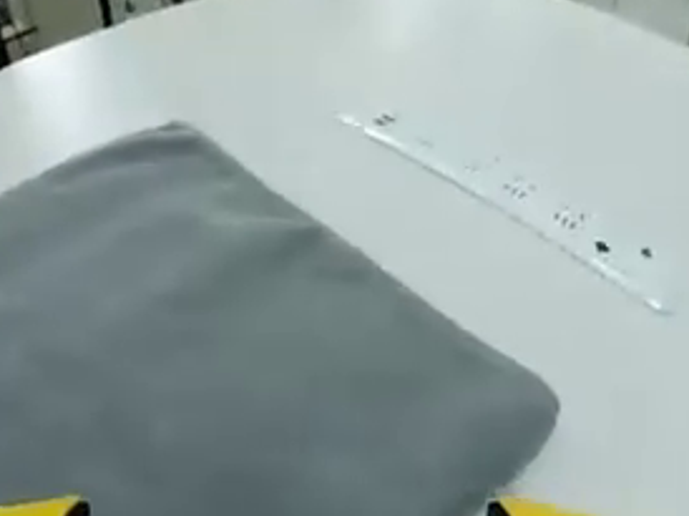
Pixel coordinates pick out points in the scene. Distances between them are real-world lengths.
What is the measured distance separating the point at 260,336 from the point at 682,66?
2.218ft

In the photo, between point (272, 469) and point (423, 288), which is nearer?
point (272, 469)

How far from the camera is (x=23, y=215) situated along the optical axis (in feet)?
1.092

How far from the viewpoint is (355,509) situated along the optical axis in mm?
194

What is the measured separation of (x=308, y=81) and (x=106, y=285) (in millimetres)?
290

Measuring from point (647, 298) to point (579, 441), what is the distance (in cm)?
11.4

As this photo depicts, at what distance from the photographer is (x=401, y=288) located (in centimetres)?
28.4

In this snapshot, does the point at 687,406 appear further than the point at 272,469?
Yes

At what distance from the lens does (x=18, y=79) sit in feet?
1.784

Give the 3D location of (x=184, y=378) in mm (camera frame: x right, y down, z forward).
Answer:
(-74, 57, 237)

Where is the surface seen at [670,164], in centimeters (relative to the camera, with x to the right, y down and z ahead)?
(28.5, -8.0, 39.5)

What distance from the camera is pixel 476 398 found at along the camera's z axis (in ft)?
0.763

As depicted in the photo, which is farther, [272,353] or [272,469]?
[272,353]

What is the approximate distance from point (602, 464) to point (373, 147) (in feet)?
0.891

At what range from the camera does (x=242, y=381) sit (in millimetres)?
237

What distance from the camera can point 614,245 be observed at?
1.036 ft

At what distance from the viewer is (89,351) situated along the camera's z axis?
0.247 meters
